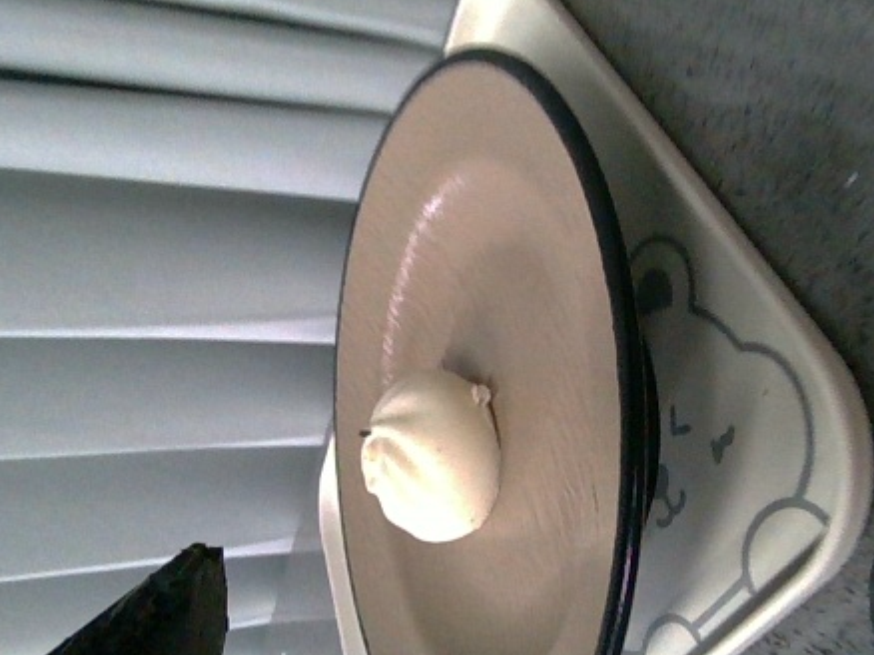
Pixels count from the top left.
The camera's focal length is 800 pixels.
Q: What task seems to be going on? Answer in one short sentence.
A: The robot seems to be picking up a bun from a plate or placing it there.
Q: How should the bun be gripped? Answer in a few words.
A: Gently, without squashing it.
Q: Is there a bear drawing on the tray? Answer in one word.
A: Yes
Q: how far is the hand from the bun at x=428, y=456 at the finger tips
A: Distance from the claw tips to the bun at x=428, y=456 is estimated at 5.6 in.
